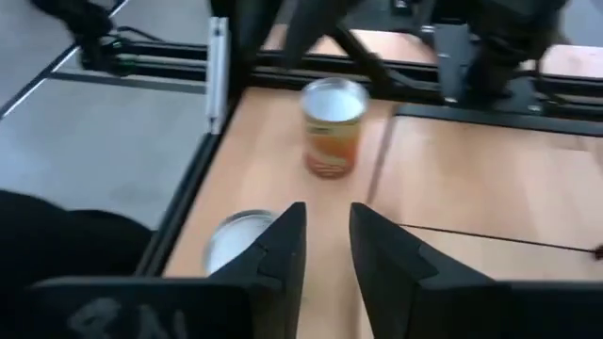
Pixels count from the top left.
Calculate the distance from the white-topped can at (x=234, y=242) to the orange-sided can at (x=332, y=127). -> about 149 millimetres
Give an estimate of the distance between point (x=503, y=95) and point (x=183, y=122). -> about 1466 millimetres
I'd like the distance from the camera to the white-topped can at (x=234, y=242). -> about 223 millimetres
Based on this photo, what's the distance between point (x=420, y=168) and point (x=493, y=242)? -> about 128 millimetres
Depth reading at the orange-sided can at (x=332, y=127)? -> about 306 millimetres
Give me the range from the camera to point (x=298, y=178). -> about 374 millimetres
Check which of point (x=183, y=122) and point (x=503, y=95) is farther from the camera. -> point (x=183, y=122)
